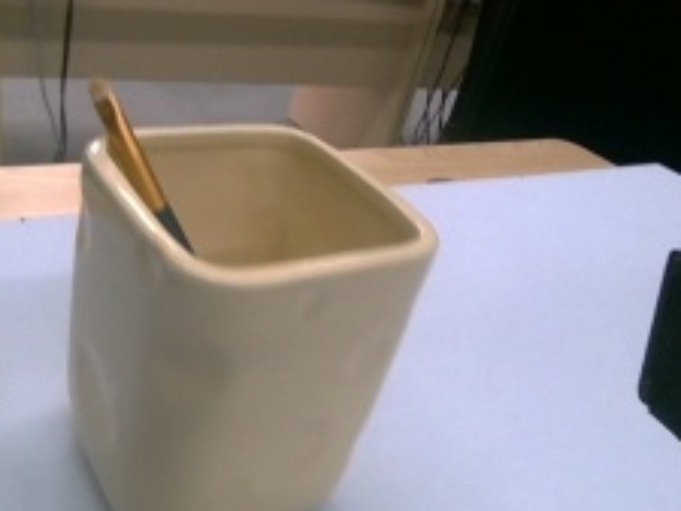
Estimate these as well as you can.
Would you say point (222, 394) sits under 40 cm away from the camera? yes
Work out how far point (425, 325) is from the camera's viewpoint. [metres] 0.36 m
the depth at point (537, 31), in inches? 58 in
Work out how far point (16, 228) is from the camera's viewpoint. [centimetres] 33 cm
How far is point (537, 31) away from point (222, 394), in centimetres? 148 cm
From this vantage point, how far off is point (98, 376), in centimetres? 19 cm
